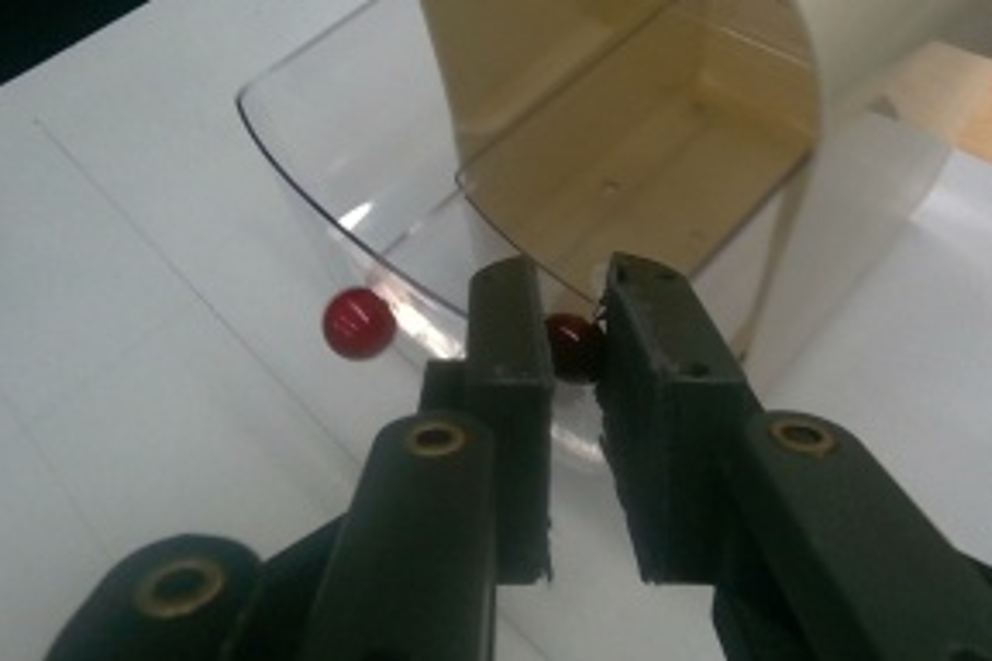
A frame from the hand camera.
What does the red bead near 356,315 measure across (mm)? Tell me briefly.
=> To fit around the red bead near 356,315, the fingers should spread 16 millimeters.
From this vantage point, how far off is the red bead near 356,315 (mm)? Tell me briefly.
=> The red bead near 356,315 sits 169 millimeters from the camera.
